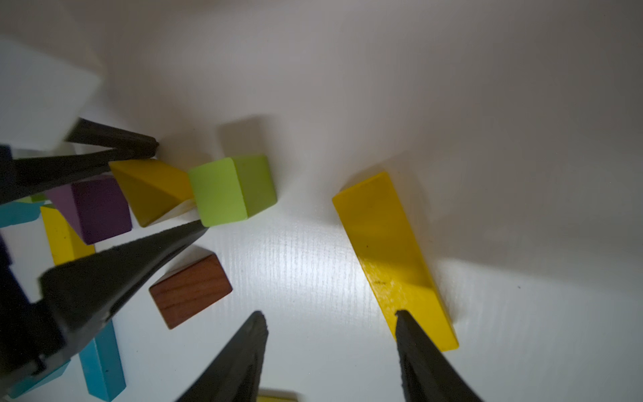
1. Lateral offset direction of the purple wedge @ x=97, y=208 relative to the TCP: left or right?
From the hand's current position, the purple wedge @ x=97, y=208 is to the left.
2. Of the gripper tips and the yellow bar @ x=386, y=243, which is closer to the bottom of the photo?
The gripper tips are nearer the bottom of the photo than the yellow bar @ x=386, y=243.
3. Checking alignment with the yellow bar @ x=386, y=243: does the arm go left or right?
With the gripper as reference, the yellow bar @ x=386, y=243 sits to the right.
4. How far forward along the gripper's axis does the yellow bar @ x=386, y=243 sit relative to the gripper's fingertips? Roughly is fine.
The yellow bar @ x=386, y=243 lies ahead of the gripper tips, along the gripper axis, by 3 cm.
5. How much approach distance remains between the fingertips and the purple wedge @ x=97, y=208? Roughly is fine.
In the pointing direction, the distance still to close between the jaws and the purple wedge @ x=97, y=208 is 7 cm.
